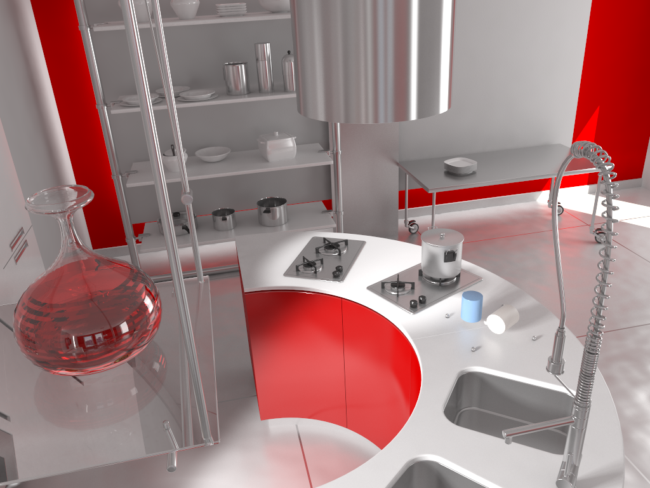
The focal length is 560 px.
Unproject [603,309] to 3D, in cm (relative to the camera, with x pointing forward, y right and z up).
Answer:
(124, 62, -14)

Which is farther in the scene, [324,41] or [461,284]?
[461,284]

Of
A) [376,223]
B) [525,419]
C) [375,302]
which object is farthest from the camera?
[376,223]

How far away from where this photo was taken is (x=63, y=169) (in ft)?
14.3

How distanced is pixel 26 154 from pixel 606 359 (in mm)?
3787

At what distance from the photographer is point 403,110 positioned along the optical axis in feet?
6.82

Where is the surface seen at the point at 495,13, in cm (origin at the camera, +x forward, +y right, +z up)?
(455, 138, 186)

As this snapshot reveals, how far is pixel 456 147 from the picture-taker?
4965 mm

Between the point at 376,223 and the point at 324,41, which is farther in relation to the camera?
the point at 376,223

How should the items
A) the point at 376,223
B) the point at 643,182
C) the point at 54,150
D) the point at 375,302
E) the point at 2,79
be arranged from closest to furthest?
the point at 375,302
the point at 2,79
the point at 54,150
the point at 376,223
the point at 643,182

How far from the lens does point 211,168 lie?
4130mm

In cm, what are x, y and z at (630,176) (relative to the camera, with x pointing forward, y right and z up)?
(586, 317, 70)

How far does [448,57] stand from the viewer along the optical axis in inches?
83.8

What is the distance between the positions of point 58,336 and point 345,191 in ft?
13.6

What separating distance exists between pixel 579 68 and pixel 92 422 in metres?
5.17

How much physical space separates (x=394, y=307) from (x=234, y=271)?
97.7 inches

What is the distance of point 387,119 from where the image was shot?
2081 millimetres

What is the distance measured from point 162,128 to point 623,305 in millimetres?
3606

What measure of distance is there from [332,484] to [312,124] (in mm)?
3459

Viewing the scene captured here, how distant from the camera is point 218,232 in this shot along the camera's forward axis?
4.34 metres

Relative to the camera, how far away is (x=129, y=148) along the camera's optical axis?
4.37 m

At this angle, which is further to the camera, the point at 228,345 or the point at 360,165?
the point at 360,165

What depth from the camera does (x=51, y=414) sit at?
30.3 inches
